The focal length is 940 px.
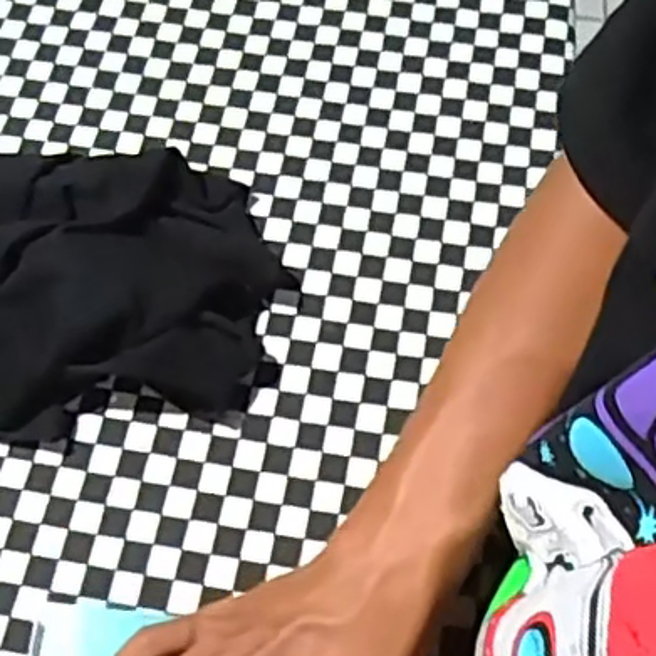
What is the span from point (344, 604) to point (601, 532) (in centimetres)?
11.7

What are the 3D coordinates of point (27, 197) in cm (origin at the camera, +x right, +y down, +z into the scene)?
(-16.2, -7.0, 49.6)

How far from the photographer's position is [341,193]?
0.53 meters

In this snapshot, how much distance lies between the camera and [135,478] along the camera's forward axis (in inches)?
17.84

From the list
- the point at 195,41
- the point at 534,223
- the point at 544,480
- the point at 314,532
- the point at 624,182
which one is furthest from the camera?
the point at 195,41

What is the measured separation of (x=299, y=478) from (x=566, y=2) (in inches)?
14.04

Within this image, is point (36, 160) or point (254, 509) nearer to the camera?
point (254, 509)

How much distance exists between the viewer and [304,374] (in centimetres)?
47.9

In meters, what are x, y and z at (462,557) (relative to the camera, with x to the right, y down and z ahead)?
(0.051, 0.088, 0.371)

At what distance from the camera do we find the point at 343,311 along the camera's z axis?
498mm

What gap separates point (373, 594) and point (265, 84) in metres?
0.32

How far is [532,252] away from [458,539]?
0.12 m

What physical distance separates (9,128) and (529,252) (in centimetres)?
32.2

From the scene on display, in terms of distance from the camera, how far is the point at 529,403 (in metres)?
0.37

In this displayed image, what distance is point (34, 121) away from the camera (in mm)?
542

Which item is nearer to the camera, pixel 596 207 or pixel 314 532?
pixel 596 207

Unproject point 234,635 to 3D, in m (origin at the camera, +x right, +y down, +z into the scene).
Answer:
(-0.039, 0.125, 0.388)

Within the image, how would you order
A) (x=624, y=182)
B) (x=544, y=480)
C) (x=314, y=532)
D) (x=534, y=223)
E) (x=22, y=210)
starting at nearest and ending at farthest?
(x=544, y=480) → (x=624, y=182) → (x=534, y=223) → (x=314, y=532) → (x=22, y=210)

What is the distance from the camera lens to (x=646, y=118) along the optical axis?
33.5 cm

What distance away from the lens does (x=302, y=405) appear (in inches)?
18.62

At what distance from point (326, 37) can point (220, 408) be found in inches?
9.92

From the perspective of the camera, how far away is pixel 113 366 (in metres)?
0.44
